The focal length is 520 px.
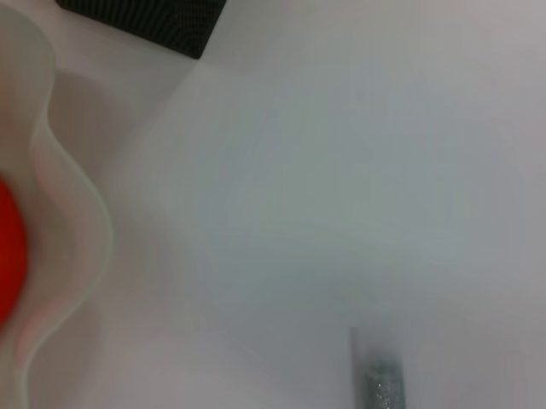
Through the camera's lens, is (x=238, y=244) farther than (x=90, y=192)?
Yes

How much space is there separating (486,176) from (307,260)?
3.02 inches

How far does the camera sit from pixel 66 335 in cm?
21.0

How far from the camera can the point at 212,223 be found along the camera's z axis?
21.2cm

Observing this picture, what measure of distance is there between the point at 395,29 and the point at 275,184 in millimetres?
82

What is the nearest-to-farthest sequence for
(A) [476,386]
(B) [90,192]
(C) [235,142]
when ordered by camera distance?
1. (B) [90,192]
2. (A) [476,386]
3. (C) [235,142]

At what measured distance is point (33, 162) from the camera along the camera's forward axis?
0.579 feet

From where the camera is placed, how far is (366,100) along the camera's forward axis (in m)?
0.214

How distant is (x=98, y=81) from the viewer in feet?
0.745

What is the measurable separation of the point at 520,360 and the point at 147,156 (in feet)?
0.542

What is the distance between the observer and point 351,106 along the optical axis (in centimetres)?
21.4

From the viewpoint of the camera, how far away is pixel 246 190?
8.36 inches

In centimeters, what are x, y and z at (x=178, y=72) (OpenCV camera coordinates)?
(-3.8, -5.8, 22.4)

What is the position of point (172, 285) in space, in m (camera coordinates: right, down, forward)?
(-0.038, 0.032, 0.209)

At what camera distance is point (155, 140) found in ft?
0.722

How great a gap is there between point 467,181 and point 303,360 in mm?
95

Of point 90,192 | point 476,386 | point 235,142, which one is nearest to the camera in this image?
point 90,192

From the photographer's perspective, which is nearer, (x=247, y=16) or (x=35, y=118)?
(x=35, y=118)

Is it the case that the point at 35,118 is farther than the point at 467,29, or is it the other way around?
the point at 467,29

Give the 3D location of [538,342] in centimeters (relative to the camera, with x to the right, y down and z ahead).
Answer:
(9.9, 5.0, 19.2)

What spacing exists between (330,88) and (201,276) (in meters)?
0.094

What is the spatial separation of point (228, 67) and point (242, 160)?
41 mm

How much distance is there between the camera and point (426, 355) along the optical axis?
19.5 cm
